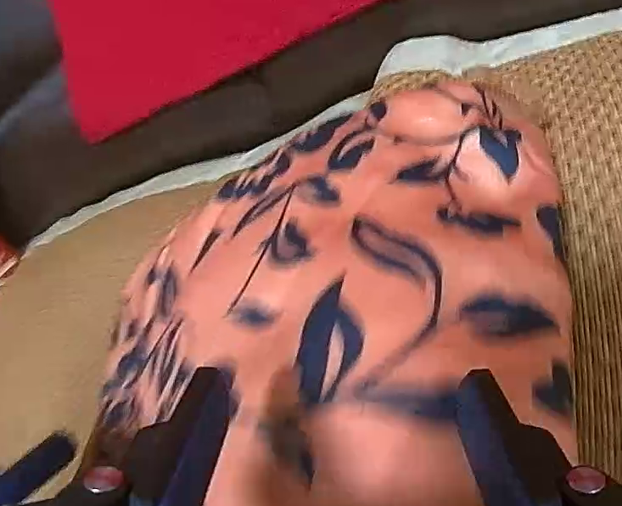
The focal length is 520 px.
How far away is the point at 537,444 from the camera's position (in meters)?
0.086

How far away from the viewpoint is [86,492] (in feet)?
0.240

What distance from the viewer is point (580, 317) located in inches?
7.67

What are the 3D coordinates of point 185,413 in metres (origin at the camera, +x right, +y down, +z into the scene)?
(-0.026, 0.033, 0.101)

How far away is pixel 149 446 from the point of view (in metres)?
0.089

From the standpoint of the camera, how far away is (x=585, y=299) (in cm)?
19.8

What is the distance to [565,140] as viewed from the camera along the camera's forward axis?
0.251m

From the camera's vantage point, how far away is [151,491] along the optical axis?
77mm

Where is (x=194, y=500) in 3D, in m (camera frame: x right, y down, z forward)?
(-0.022, 0.047, 0.090)

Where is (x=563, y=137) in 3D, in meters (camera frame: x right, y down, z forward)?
(0.135, -0.061, 0.253)

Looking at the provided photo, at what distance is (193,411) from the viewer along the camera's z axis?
0.102 metres

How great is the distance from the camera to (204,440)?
0.101 metres
